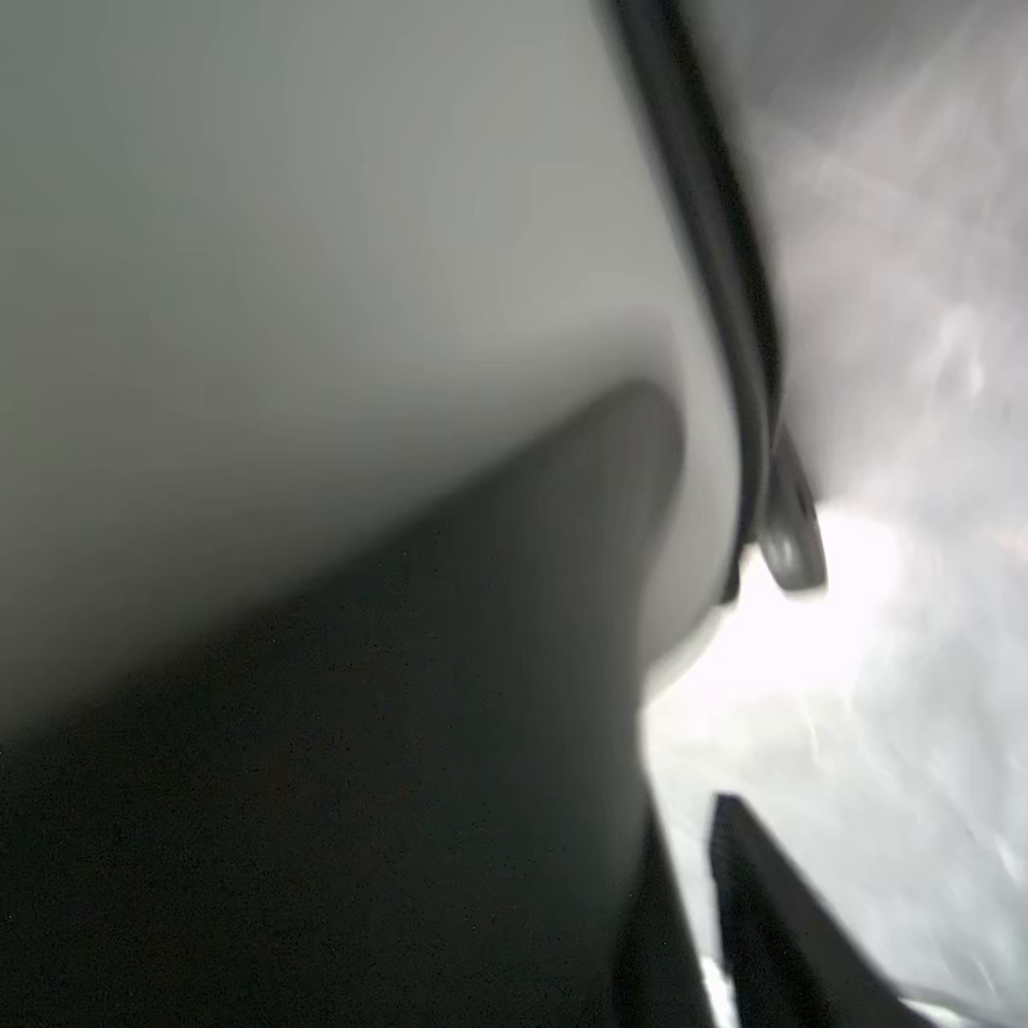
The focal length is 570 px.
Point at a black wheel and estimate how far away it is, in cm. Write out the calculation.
Pixel: (789, 533)
Endpoints: (771, 454), (800, 590)
Apparent size = sqrt((800 - 771)^2 + (590 - 454)^2) = 139 px
True size ≈ 5.5 cm
Depth = focal length * true size / apparent size = 570 * 5.5 / 139 = 22.6 cm
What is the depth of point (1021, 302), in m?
0.174
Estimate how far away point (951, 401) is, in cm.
19.1
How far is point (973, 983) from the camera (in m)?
0.279
